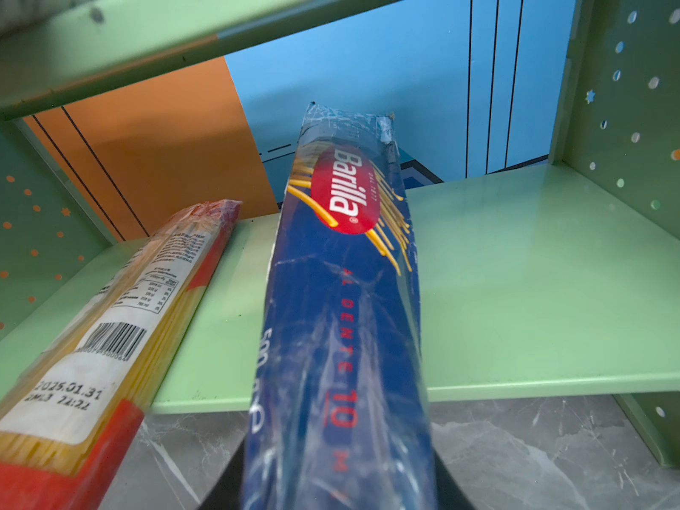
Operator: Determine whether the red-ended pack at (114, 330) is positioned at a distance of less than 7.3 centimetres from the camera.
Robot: No.
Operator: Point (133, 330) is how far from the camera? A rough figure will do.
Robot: About 16 centimetres.
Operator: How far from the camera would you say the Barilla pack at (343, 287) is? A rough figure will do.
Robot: About 9 centimetres.
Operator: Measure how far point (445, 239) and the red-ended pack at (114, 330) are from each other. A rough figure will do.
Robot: About 22 centimetres.
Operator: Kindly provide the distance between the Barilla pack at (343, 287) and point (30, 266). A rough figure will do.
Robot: About 35 centimetres.
